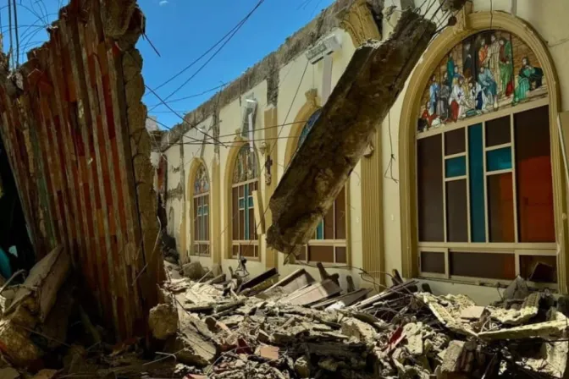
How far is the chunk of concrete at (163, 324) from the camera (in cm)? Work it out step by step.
Opposite edges: (163, 303), (163, 340)
Real size ≈ 30.4 cm
Size in the image = 340 - 303 = 37 px
Focal length ≈ 490 px
Depth = focal length * real size / size in the image = 490 * 30.4 / 37 = 402.6 cm
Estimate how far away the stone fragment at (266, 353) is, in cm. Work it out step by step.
Opposite edges: (255, 349), (279, 354)
Real size ≈ 21.8 cm
Size in the image = sqrt((279 - 255)^2 + (354 - 349)^2) = 25 px
Depth = focal length * real size / size in the image = 490 * 21.8 / 25 = 427.3 cm
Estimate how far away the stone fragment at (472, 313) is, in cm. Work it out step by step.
Opposite edges: (460, 312), (483, 312)
Real size ≈ 23.1 cm
Size in the image = 483 - 460 = 23 px
Depth = focal length * real size / size in the image = 490 * 23.1 / 23 = 492.1 cm
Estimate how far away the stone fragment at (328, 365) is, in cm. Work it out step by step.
Opposite edges: (318, 361), (337, 368)
Real size ≈ 16.6 cm
Size in the image = sqrt((337 - 318)^2 + (368 - 361)^2) = 20 px
Depth = focal length * real size / size in the image = 490 * 16.6 / 20 = 406.7 cm
